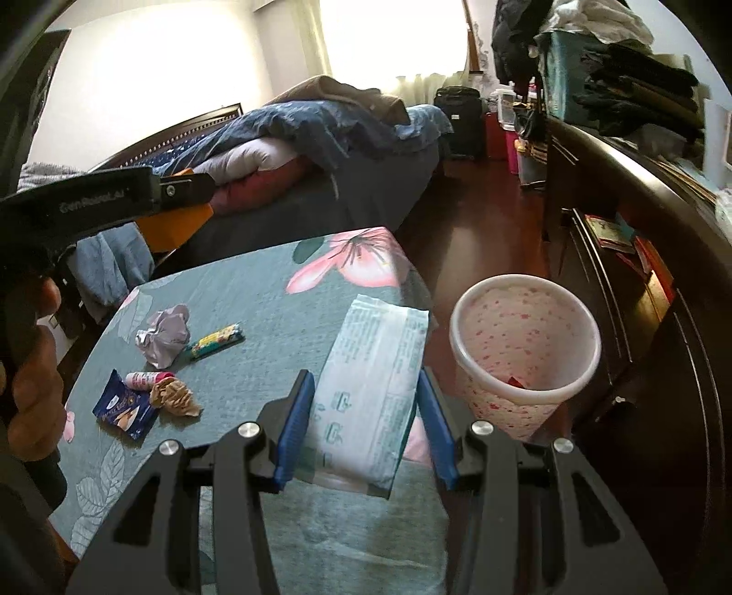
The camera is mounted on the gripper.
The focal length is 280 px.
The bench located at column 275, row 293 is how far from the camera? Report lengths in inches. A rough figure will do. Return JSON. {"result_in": 14}
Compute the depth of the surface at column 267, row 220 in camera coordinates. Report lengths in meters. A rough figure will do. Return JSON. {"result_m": 0.65}
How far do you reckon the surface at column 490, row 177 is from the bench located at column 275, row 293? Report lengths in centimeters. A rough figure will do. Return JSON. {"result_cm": 220}
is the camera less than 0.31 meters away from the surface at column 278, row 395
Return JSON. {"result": true}
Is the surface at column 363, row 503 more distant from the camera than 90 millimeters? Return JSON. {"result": true}
